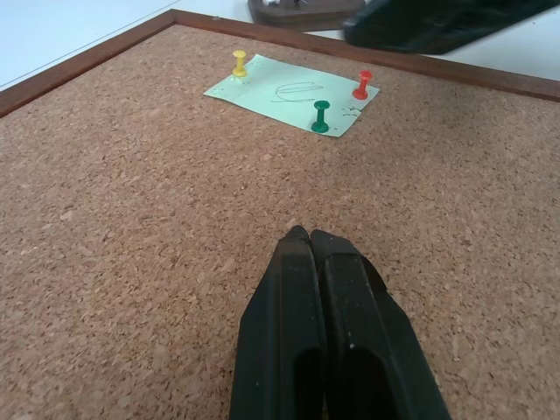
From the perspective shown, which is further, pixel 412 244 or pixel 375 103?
pixel 375 103

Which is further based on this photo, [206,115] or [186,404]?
[206,115]

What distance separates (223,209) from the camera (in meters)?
0.121

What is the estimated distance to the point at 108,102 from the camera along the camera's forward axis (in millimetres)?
169

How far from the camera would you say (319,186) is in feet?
0.421

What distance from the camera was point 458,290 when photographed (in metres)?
0.100

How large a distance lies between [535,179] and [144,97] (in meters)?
0.177

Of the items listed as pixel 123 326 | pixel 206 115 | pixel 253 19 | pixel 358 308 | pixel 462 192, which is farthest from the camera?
pixel 253 19

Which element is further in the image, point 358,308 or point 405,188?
point 405,188

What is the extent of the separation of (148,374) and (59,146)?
0.365 ft

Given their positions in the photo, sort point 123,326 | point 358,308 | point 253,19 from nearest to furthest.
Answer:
1. point 358,308
2. point 123,326
3. point 253,19

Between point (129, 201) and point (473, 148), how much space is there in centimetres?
13.9

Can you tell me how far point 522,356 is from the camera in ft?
0.286

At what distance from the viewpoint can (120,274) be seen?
0.339ft

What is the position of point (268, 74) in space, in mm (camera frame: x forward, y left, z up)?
(186, 7, 75)

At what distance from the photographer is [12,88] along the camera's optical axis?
17.5 centimetres

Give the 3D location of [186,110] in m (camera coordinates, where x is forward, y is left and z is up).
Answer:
(0.163, 0.045, 0.049)

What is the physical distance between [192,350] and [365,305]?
0.048m

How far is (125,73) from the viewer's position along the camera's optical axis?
0.191 m

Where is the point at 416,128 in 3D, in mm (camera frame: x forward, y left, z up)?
(154, -61, 38)

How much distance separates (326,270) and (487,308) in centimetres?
5.4

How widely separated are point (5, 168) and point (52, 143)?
20 millimetres

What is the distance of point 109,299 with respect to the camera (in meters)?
0.098
